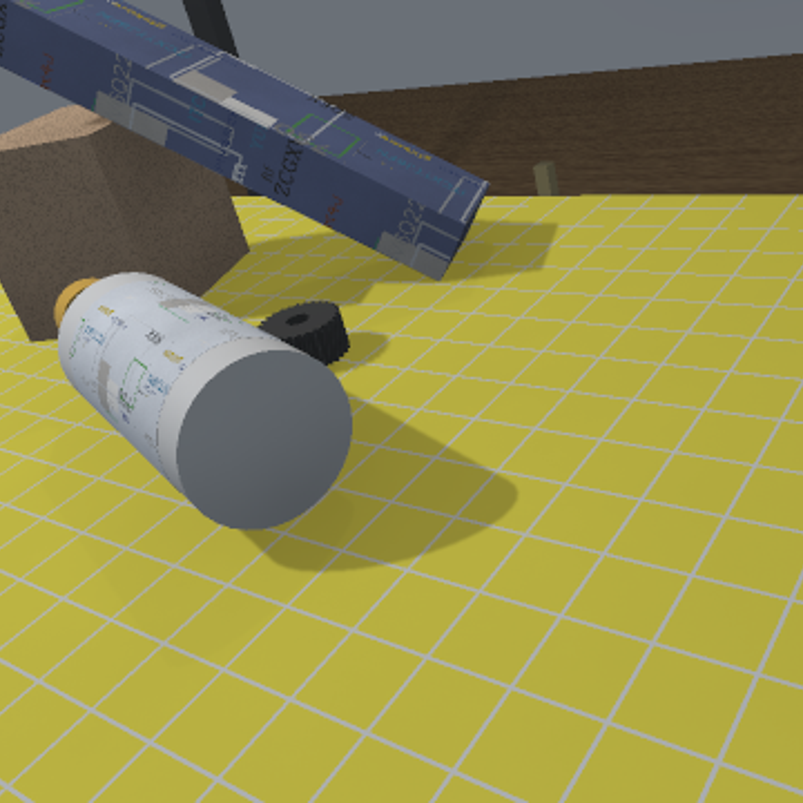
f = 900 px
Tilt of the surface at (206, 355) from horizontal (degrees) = 9
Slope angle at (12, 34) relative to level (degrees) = 90
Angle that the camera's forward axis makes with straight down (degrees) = 62
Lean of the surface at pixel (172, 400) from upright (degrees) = 48
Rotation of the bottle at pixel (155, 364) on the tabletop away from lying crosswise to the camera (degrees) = 56
